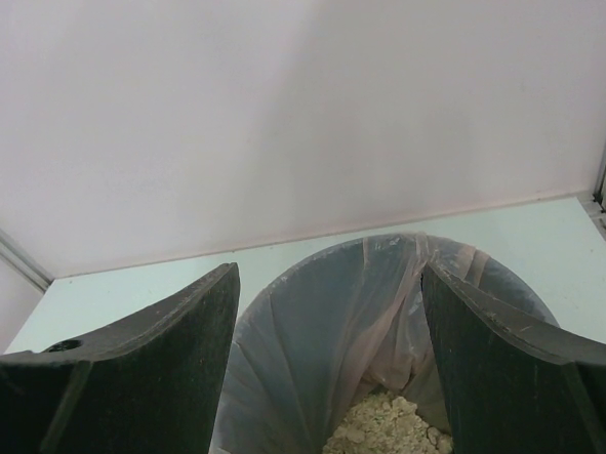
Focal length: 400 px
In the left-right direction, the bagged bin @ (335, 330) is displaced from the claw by 4 millimetres right.
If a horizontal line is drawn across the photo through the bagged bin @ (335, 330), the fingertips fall above it.
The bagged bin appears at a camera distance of 376 millimetres.
